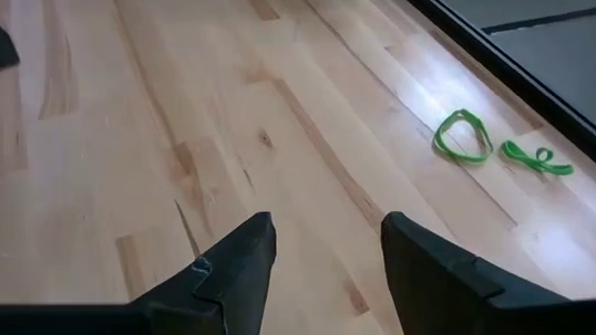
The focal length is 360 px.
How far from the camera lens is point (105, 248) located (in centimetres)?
23.1

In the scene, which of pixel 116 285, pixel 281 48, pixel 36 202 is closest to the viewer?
pixel 116 285

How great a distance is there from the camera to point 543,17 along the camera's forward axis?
2.308 metres

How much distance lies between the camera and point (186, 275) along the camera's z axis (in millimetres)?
66

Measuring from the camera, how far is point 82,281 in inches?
8.55

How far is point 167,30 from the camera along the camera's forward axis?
14.88 inches

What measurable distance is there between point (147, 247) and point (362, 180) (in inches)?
6.47

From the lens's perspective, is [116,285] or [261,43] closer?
[116,285]

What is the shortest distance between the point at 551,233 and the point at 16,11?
1.763ft

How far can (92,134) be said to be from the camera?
28.4cm

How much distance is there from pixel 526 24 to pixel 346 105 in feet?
8.075

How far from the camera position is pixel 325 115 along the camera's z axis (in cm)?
32.9

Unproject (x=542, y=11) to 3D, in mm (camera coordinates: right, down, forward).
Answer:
(1608, -1028, 2349)

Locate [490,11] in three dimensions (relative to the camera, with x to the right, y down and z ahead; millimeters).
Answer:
(1209, -982, 2250)

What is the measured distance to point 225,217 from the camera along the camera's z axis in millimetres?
254

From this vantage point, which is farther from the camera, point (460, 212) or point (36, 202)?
point (460, 212)

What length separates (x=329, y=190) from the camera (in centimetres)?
27.9

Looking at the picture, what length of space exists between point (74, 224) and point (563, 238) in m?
0.357

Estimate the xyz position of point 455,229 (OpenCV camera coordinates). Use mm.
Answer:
(119, 47, 271)

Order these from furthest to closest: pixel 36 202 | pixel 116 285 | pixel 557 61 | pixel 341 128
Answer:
pixel 557 61 > pixel 341 128 > pixel 36 202 > pixel 116 285

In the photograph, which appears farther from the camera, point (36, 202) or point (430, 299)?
point (36, 202)

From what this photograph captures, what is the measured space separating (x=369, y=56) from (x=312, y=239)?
22.9 cm

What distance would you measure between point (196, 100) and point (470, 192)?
24.6 cm
